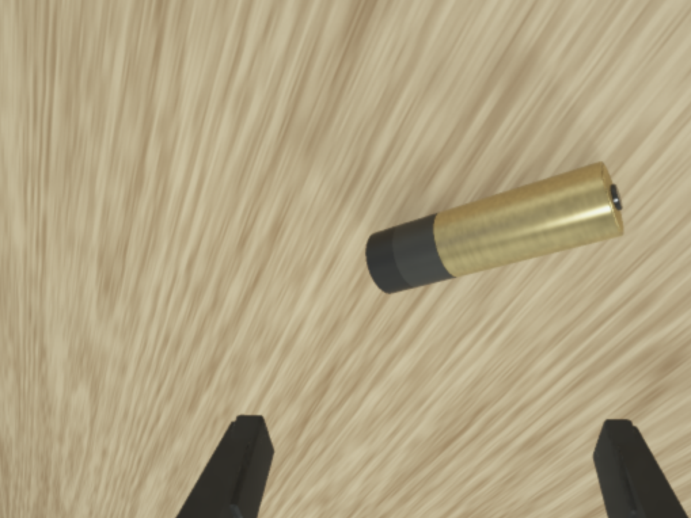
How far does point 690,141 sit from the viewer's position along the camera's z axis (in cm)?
11.1

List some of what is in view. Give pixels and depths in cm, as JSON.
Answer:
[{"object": "battery", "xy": [498, 231], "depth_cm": 12.4}]

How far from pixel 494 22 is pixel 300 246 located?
9.0 centimetres

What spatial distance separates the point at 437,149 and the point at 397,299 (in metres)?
0.05

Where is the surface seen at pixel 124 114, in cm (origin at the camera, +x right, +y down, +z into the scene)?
(-6.6, -4.4, 17.3)

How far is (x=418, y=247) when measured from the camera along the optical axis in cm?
13.6

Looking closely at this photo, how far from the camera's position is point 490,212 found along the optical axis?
0.412ft

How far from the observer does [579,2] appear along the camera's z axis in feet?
0.35

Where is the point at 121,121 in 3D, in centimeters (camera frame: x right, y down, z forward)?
(-6.7, -4.3, 17.5)

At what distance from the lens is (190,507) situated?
10.2 centimetres

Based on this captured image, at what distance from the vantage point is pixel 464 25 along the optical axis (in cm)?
11.9

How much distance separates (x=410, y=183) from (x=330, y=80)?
0.03 metres

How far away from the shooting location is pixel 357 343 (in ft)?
0.62

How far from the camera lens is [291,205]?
0.17 metres
